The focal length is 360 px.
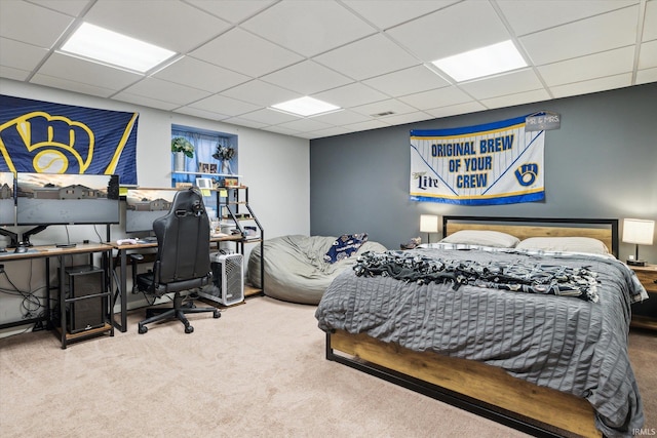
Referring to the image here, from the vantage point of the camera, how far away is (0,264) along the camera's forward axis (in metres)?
3.18

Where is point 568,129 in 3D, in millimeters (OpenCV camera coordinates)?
(2578, -961, 3875)

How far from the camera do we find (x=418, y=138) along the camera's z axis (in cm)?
499

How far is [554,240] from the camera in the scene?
3.64 m

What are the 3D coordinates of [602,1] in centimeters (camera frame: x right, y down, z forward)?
(152, -121, 201)

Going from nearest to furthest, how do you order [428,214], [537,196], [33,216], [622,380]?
[622,380] → [33,216] → [537,196] → [428,214]

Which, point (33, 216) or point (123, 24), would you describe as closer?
point (123, 24)

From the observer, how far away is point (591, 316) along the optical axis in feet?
5.73

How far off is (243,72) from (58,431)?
273 centimetres

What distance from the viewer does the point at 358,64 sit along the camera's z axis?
114 inches

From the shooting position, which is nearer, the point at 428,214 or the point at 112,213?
the point at 112,213

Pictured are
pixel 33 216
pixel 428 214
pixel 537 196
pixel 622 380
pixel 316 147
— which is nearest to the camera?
pixel 622 380

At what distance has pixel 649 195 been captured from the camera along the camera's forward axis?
3469 millimetres

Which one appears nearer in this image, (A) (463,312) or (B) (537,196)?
(A) (463,312)

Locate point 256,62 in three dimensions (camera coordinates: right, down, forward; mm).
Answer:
(-572, -1241, 2848)

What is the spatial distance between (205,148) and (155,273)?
235 centimetres

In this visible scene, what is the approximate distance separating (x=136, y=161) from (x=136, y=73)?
4.28ft

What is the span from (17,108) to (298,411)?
11.8 feet

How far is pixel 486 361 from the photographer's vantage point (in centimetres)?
190

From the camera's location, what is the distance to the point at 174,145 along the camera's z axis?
445cm

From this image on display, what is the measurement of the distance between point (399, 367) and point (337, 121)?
3476 mm

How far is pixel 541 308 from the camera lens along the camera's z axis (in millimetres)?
1853

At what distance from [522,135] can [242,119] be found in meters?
3.43
